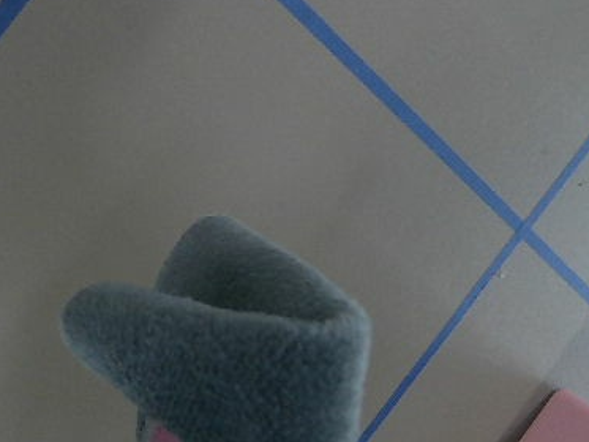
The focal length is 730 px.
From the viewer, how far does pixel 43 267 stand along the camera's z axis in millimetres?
388

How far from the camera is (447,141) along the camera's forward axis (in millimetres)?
496

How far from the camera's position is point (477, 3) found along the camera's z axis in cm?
46.4

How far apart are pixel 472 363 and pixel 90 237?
1.120 feet

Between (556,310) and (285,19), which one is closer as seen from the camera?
(285,19)

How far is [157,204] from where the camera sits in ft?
1.335

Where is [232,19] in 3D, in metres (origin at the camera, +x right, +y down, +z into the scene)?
(-0.033, -0.108, 0.386)

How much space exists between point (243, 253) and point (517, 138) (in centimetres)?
38.8

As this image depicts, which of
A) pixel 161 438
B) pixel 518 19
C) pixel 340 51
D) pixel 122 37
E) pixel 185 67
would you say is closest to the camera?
pixel 161 438

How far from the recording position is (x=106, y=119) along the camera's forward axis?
1.223ft

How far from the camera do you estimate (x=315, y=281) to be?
0.166 meters

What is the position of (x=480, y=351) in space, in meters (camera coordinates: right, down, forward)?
(0.147, 0.103, 0.601)

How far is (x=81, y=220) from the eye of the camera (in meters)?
0.388

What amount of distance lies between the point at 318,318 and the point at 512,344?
1.641ft

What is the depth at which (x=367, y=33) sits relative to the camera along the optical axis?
43.2 cm

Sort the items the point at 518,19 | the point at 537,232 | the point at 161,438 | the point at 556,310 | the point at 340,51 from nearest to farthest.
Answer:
the point at 161,438
the point at 340,51
the point at 518,19
the point at 537,232
the point at 556,310

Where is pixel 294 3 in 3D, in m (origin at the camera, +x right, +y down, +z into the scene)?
(0.000, -0.120, 0.401)

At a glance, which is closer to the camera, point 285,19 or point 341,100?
point 285,19

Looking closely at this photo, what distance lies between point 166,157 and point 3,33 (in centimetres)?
10.7

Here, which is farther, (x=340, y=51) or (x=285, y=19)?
(x=340, y=51)

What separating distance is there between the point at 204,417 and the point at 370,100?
0.333 meters

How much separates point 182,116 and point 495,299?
31.1 cm

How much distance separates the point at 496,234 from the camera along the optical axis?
21.89 inches
